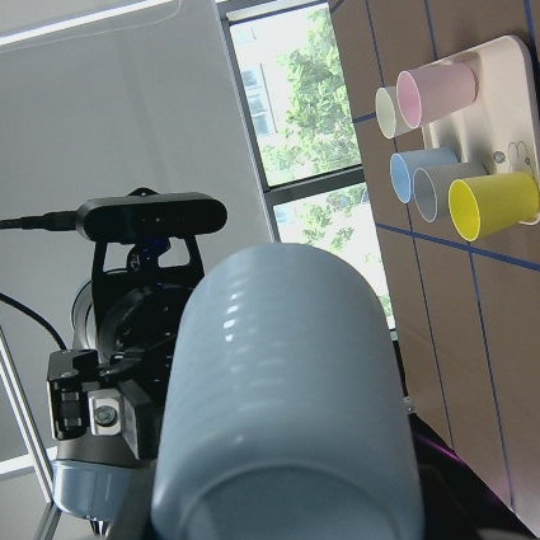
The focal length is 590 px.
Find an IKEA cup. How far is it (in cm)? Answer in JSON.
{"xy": [488, 203], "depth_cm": 67.5}
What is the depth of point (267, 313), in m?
0.136
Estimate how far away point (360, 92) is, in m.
1.231
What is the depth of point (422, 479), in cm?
14.6
